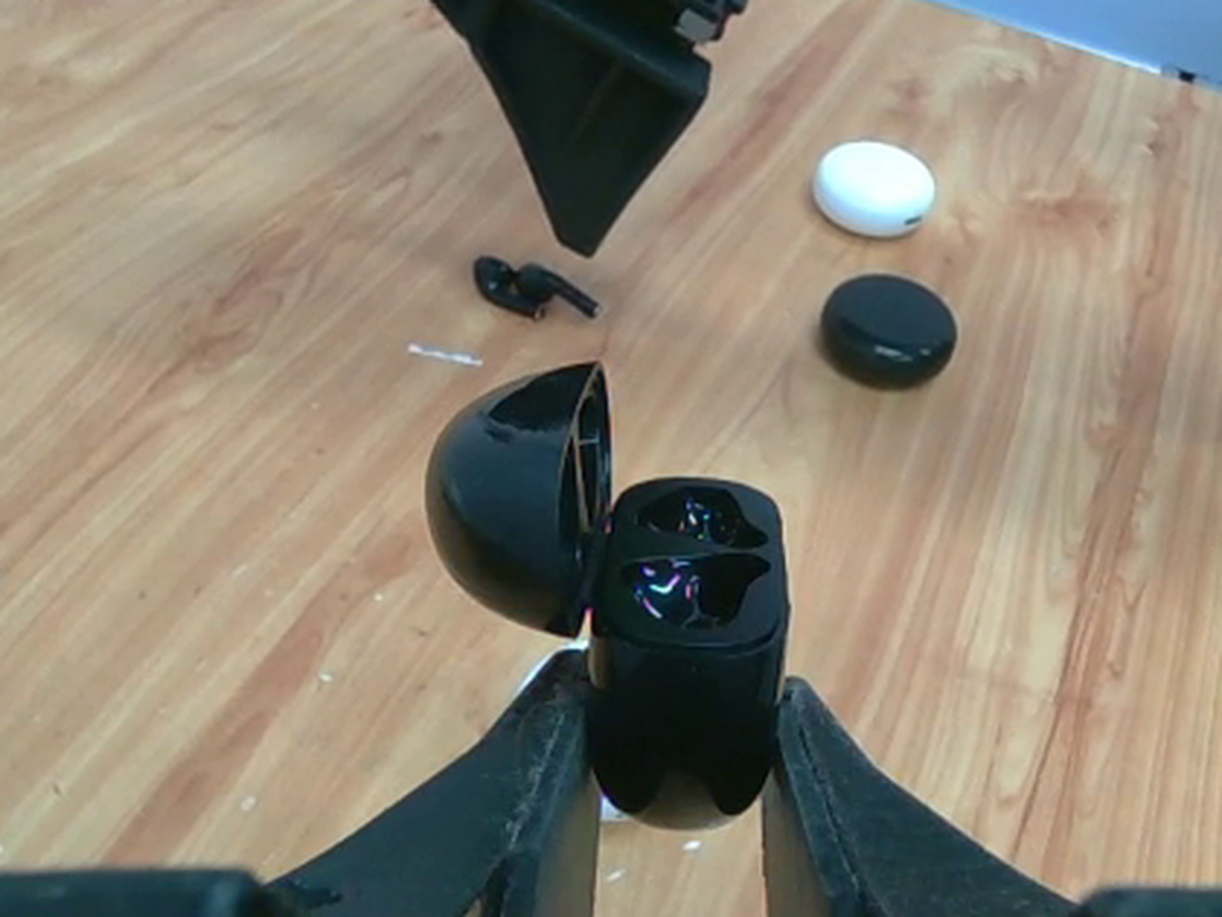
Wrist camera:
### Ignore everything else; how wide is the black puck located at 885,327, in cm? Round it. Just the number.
5

